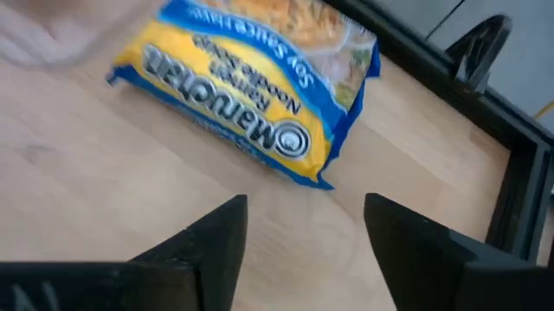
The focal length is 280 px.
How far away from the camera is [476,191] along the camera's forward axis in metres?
0.204

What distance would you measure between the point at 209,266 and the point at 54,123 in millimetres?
141

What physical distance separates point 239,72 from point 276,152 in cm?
4.6

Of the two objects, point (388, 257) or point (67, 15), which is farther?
point (67, 15)

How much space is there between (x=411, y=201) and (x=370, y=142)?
48 mm

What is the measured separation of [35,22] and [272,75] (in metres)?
0.140

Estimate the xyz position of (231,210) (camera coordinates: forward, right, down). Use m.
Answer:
(0.088, -0.015, 0.017)

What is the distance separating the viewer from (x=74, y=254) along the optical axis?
0.445 feet

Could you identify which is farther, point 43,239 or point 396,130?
point 396,130

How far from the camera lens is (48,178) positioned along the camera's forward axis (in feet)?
0.464

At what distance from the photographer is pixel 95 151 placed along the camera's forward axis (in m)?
0.150

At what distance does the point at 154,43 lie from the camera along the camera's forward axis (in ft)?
0.466

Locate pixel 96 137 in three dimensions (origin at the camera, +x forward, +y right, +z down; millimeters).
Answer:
(152, -99, -11)

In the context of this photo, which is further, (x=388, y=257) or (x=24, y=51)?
(x=24, y=51)

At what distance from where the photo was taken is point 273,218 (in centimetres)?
16.3

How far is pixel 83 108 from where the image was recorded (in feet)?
0.506

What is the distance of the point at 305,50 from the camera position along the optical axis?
0.159 metres
